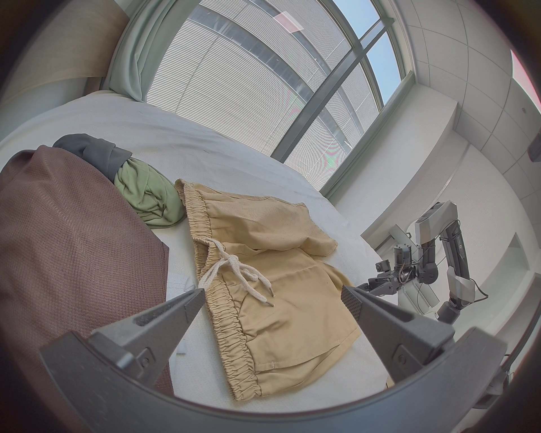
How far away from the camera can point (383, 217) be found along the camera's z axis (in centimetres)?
182.3

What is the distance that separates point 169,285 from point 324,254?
0.37m

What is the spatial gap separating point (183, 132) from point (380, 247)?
276.0 cm

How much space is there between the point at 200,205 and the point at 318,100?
5.025 ft

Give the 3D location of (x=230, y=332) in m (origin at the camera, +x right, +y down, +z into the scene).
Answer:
(-0.041, 0.120, 0.125)

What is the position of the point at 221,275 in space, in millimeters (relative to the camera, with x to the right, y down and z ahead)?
(-64, 74, 175)

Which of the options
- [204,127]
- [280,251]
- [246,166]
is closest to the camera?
[280,251]

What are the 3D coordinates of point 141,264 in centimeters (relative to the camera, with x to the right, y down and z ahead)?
(-13.0, 4.7, 11.3)

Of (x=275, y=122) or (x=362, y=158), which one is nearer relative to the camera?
(x=275, y=122)

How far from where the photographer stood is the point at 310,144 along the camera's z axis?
4.972ft

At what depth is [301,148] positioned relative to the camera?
151.3cm

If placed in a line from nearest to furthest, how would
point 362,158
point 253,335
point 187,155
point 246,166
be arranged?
1. point 253,335
2. point 187,155
3. point 246,166
4. point 362,158

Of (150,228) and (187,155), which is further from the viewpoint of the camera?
(187,155)

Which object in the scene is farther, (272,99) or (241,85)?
(272,99)

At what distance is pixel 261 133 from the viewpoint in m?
1.27

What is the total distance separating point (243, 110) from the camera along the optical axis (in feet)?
3.35

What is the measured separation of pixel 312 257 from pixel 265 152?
1.36m

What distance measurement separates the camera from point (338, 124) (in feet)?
4.77

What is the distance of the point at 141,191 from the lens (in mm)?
160

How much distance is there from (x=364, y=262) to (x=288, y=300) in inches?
22.38

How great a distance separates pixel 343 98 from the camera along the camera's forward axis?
122.3 cm

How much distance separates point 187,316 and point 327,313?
0.25m

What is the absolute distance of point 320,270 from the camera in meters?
0.29
